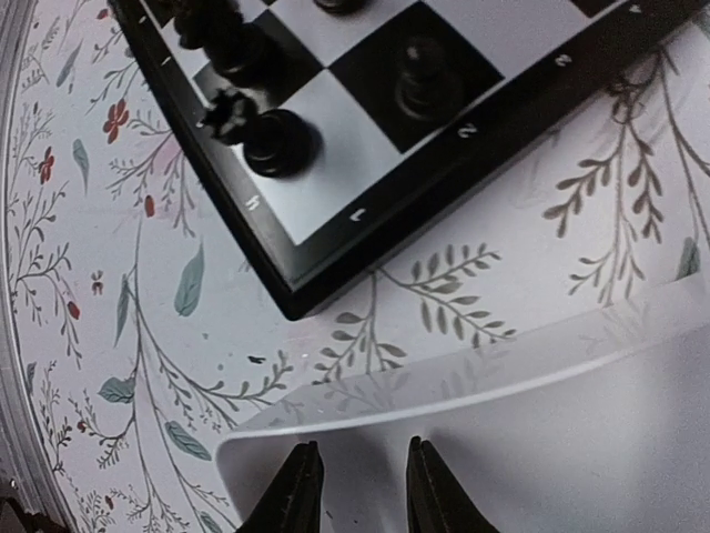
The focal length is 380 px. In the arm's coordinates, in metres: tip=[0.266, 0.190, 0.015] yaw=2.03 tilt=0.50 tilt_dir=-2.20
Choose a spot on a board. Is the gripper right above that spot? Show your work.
Board: at (388, 171)
Spot straight below the gripper: (369, 442)
Error right in the image ~ 0.009 m
Error up in the image ~ 0.072 m
Image right, in the arm's axes = (cos(yaw), sin(yaw)) = (cos(2.03), sin(2.03)) = (-0.443, 0.896)
Image up, in the arm's axes = (-sin(yaw), cos(yaw)) = (-0.896, -0.443)
Move = error right * image right + error up * image up = 0.009 * (-0.443, 0.896) + 0.072 * (-0.896, -0.443) = (-0.068, -0.024) m
Target = tip + move = (0.266, 0.190) + (-0.068, -0.024) = (0.198, 0.166) m
Distance to move = sqrt((-0.068)**2 + (-0.024)**2) = 0.072 m
Lined up (within 0.02 m)? 0.072 >= 0.02, so no
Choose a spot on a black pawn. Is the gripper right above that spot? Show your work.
Black pawn: at (429, 89)
Spot straight below the gripper: (369, 442)
Error right in the image ~ 0.021 m
Error up in the image ~ 0.087 m
Image right, in the arm's axes = (cos(yaw), sin(yaw)) = (cos(2.03), sin(2.03)) = (-0.443, 0.896)
Image up, in the arm's axes = (-sin(yaw), cos(yaw)) = (-0.896, -0.443)
Move = error right * image right + error up * image up = 0.021 * (-0.443, 0.896) + 0.087 * (-0.896, -0.443) = (-0.087, -0.020) m
Target = tip + move = (0.266, 0.190) + (-0.087, -0.020) = (0.179, 0.170) m
Distance to move = sqrt((-0.087)**2 + (-0.020)**2) = 0.089 m
Lined up (within 0.02 m)? 0.089 >= 0.02, so no
